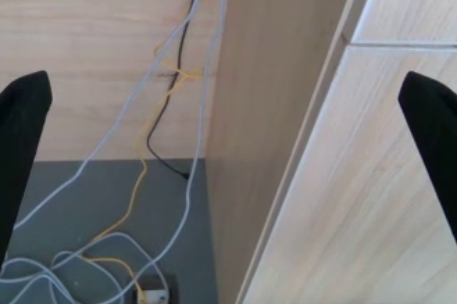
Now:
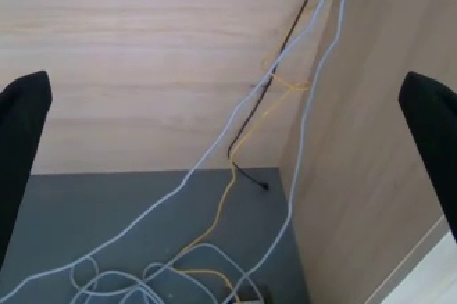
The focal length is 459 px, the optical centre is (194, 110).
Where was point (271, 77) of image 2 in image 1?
[178, 65]
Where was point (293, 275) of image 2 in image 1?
[203, 266]
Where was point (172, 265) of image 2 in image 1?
[82, 253]
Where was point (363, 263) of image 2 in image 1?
[238, 252]
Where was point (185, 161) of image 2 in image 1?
[108, 151]
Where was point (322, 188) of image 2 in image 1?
[222, 178]
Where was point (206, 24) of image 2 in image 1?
[101, 11]
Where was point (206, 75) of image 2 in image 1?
[111, 63]
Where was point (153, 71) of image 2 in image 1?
[57, 58]
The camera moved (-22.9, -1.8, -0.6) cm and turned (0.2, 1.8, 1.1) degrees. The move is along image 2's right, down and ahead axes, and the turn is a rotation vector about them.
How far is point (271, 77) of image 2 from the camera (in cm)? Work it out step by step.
Same point in image 1: (178, 65)
Lens distortion: small
Corrected for the turn = (178, 65) rotated by (-0.2, -1.8, -1.1) degrees = (163, 67)
Shift in x = 163 - 271 = -108 px
Pixels from centre = 163 - 194 = -31 px
Depth = (focal length * move right - pixels from centre * move ahead) / shift = (459 * (-22.9) - (-31) * (-0.6)) / (-108) = (-10511.1 - 18.6) / (-108) = -10529.7 / (-108) = 97.5 cm
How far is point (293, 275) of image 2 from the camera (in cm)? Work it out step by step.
Same point in image 1: (203, 266)
Lens distortion: small
Corrected for the turn = (203, 266) rotated by (-0.2, -1.8, -1.1) degrees = (192, 268)
Shift in x = 192 - 293 = -101 px
Pixels from centre = 192 - 194 = -2 px
Depth = (focal length * move right - pixels from centre * move ahead) / shift = (459 * (-22.9) - (-2) * (-0.6)) / (-101) = (-10511.1 - 1.2) / (-101) = -10512.3 / (-101) = 104.1 cm
